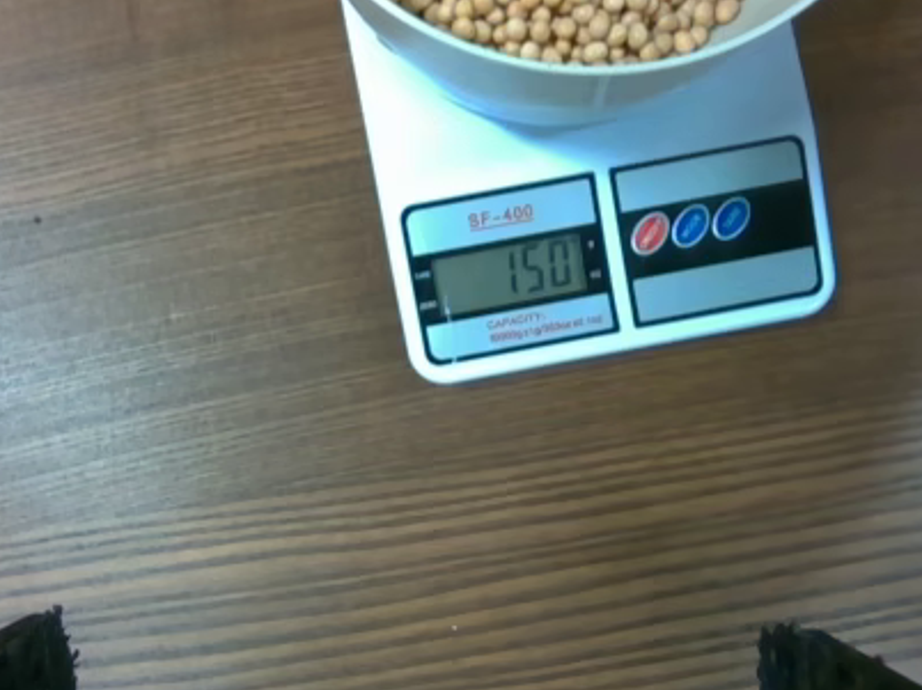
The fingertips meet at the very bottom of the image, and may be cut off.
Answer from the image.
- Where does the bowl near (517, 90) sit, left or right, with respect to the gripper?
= right
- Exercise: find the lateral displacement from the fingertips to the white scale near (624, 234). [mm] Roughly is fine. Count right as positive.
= 65
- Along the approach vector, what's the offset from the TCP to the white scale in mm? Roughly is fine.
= 185
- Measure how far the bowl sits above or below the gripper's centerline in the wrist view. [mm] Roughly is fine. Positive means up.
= 59
